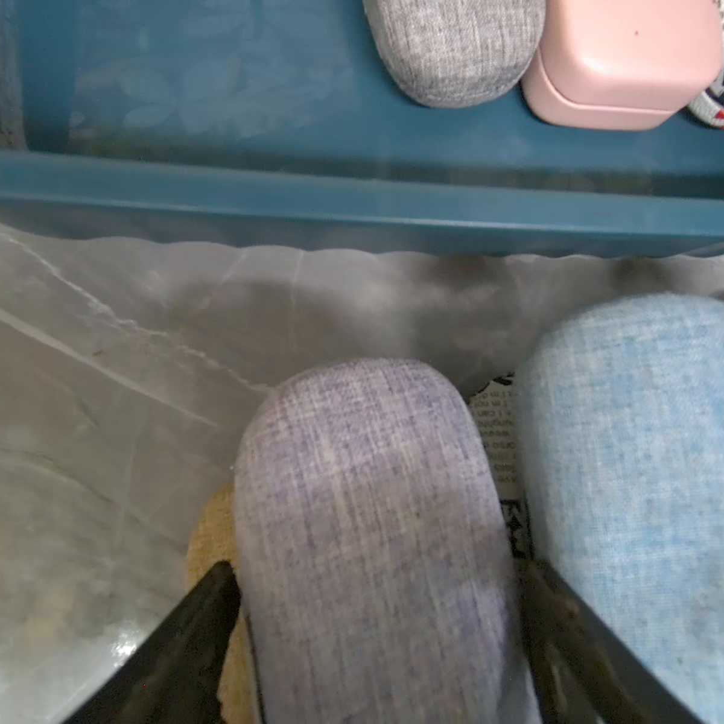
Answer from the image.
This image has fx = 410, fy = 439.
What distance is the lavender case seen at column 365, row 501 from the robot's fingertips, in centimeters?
2.9
